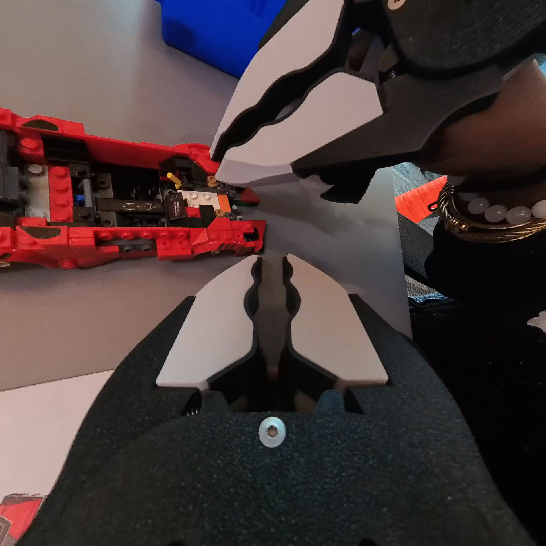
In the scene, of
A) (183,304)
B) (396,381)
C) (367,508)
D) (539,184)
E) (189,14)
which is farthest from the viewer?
(189,14)

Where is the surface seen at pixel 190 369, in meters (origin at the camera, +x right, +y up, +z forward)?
(-0.024, -0.028, 0.067)

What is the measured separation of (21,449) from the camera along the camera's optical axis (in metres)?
0.085

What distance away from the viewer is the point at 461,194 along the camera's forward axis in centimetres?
15.2

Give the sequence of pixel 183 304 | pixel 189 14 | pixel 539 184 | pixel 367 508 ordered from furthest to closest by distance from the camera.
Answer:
pixel 189 14
pixel 539 184
pixel 183 304
pixel 367 508

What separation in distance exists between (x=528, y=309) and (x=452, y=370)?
0.235ft

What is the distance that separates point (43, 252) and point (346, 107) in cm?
13.5

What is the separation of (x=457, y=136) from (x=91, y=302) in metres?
0.187

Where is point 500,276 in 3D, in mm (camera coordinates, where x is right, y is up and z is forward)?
(181, -3, 182)

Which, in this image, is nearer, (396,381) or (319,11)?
(396,381)

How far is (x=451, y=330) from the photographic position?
21.0cm

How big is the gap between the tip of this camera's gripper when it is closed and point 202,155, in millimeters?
77

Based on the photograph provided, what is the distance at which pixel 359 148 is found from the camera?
0.298 feet

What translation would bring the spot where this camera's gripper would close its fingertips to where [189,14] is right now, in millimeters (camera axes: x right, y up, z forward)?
(-63, 189, 31)

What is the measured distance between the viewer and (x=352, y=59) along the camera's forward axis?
0.383ft

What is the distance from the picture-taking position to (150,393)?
62 millimetres

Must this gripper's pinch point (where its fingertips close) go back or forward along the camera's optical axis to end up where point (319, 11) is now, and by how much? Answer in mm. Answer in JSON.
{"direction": "back", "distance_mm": 48}

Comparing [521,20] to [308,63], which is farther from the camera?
[308,63]

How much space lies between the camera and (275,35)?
0.106 metres

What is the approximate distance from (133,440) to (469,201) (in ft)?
0.675

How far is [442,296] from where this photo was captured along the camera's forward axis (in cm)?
25.7

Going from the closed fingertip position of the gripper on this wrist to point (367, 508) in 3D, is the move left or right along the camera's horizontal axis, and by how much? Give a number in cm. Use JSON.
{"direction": "right", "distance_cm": 1.7}

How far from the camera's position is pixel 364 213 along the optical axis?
0.816 feet

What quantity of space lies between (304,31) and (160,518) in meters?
0.163

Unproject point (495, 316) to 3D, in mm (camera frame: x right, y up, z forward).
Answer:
(188, -36, 193)

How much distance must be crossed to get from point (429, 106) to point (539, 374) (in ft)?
0.634

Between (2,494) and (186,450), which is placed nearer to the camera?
(186,450)
